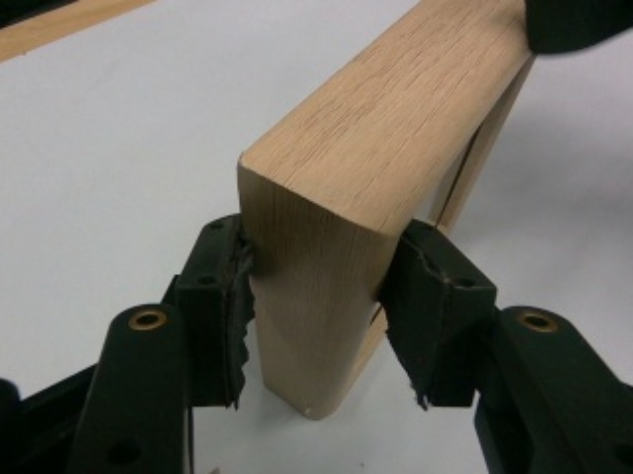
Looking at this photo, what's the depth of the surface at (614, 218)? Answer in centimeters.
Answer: 23.9cm.
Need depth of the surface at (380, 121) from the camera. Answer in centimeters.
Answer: The surface at (380, 121) sits about 8.7cm away.
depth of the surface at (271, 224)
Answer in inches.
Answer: That's 3.3in.
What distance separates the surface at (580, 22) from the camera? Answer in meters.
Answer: Around 0.113m.
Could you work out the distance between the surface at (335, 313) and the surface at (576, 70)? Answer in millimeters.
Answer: Estimated: 325mm.
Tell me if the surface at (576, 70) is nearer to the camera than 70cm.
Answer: Yes
